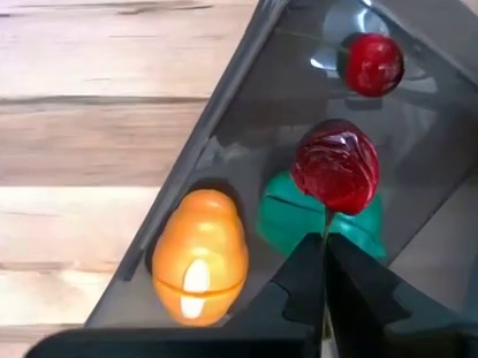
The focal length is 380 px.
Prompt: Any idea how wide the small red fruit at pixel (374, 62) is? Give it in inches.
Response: 0.9

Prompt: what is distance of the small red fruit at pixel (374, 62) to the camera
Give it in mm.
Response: 145

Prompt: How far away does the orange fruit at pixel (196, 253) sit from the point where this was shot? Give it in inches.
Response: 6.4

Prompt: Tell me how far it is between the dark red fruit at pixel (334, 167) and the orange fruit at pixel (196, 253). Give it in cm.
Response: 8.4

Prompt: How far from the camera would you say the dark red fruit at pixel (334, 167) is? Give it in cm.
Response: 10.9

